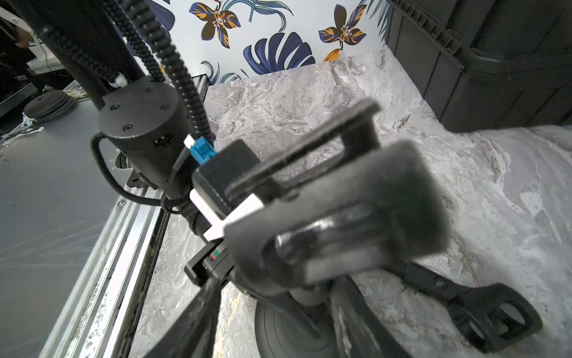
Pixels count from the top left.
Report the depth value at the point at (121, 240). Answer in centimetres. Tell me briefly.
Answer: In this image, the depth of the point at (121, 240) is roughly 29.9cm.
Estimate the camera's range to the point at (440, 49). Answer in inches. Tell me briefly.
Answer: The point at (440, 49) is at a depth of 12.2in.
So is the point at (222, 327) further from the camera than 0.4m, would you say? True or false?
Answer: false
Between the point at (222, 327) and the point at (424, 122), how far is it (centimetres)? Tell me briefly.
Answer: The straight-line distance between the point at (424, 122) and the point at (222, 327) is 42.6cm.
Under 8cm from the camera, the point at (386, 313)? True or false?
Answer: false
